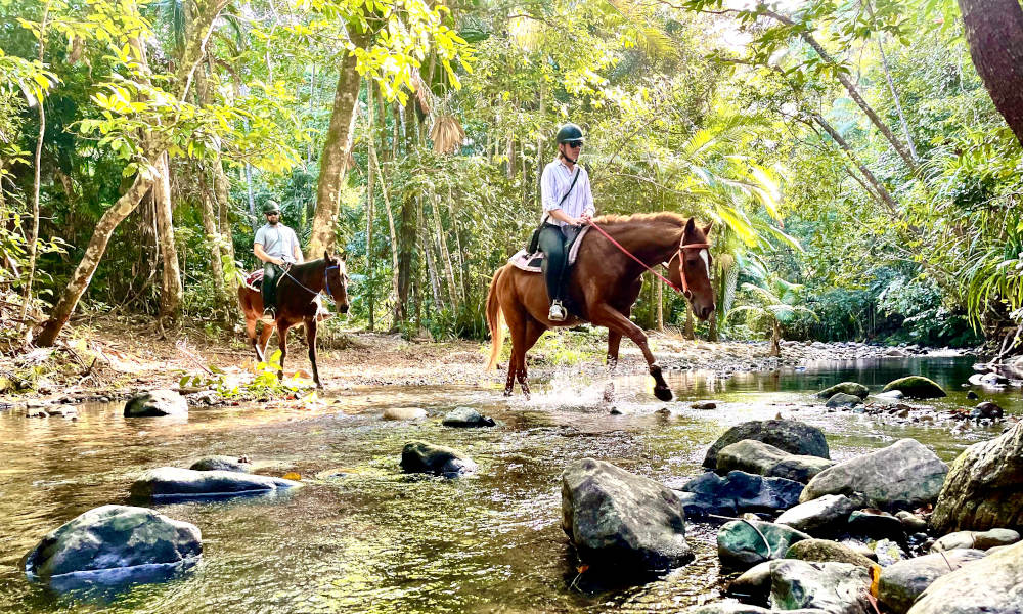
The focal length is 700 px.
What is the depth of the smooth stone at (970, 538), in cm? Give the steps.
Endpoints: (933, 544), (1020, 537)
True size ≈ 35.1 cm
Size in the image = √((1020 - 933)² + (544 - 537)²) = 87 px
Distance = focal length · true size / size in the image = 700 · 35.1 / 87 = 282.4 cm
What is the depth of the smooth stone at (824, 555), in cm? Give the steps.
Endpoints: (785, 553), (876, 564)
True size ≈ 35.9 cm
Size in the image = √((876 - 785)² + (564 - 553)²) = 92 px
Distance = focal length · true size / size in the image = 700 · 35.9 / 92 = 273.2 cm
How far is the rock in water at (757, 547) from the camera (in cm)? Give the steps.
Endpoints: (721, 563), (809, 536)
True size ≈ 38.7 cm
Size in the image = √((809 - 721)² + (563 - 536)²) = 92 px
Distance = focal length · true size / size in the image = 700 · 38.7 / 92 = 294.5 cm
